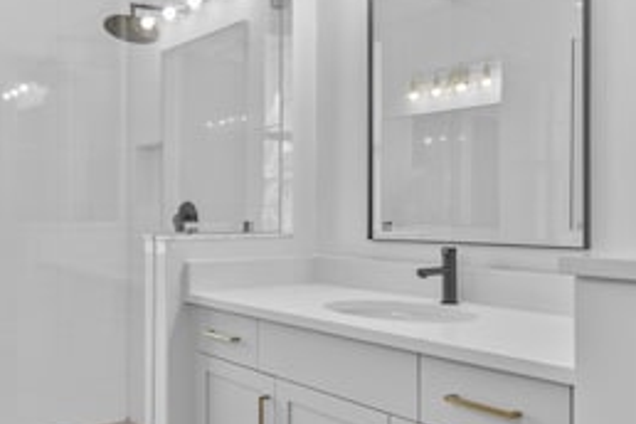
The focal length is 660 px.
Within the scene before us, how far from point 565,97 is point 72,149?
4.75 feet

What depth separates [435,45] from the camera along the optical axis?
2.26 meters

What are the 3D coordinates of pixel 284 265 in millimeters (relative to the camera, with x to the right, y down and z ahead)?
(-146, 200, 2512)

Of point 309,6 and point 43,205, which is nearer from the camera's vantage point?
point 43,205

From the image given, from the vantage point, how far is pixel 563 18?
196cm

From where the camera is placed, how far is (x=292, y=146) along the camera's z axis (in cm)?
260

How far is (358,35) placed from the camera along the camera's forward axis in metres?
2.53

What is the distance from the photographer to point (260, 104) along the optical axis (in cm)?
257

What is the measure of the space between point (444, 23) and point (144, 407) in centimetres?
160

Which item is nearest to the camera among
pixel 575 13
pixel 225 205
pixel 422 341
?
pixel 422 341

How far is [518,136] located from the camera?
81.1 inches

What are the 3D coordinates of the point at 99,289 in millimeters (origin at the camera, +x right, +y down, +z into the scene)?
(-752, 267, 2158)

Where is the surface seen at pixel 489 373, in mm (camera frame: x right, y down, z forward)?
(316, 318, 1403)

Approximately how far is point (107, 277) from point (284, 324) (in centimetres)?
71

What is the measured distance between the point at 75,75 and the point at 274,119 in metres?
0.81

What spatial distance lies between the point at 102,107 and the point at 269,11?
0.82 metres

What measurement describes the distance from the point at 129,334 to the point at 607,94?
158cm

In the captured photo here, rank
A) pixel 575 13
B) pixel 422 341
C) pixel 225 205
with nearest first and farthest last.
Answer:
pixel 422 341
pixel 575 13
pixel 225 205

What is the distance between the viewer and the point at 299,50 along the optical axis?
261 centimetres

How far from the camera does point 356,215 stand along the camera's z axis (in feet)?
8.35

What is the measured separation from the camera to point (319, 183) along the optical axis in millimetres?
2657

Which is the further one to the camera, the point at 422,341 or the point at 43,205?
the point at 43,205

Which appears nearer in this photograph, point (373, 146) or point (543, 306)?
point (543, 306)
